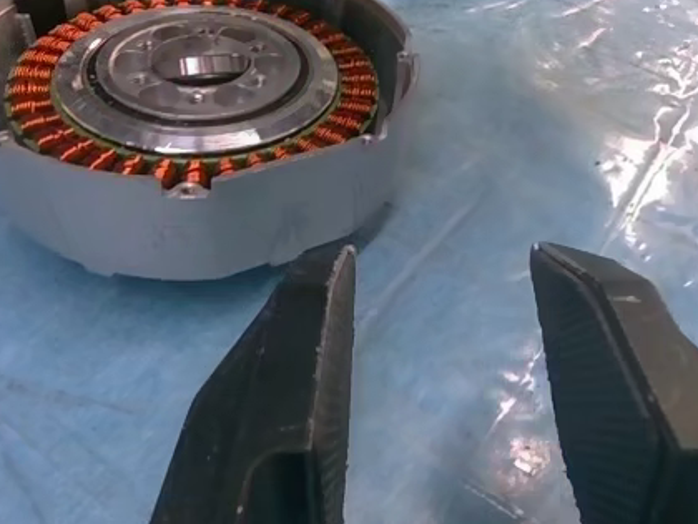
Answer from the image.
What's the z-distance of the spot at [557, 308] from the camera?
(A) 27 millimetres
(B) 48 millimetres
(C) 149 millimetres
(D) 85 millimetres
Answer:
(D)
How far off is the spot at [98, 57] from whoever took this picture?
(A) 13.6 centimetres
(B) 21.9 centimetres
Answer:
(A)
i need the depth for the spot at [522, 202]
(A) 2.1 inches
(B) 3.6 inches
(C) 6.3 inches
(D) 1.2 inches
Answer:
(C)
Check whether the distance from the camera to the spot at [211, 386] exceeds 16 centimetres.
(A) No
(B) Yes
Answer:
(A)
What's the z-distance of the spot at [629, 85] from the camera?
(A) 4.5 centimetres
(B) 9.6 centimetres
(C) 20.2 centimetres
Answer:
(C)
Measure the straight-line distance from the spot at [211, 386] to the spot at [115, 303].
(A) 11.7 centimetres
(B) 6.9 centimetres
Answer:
(B)
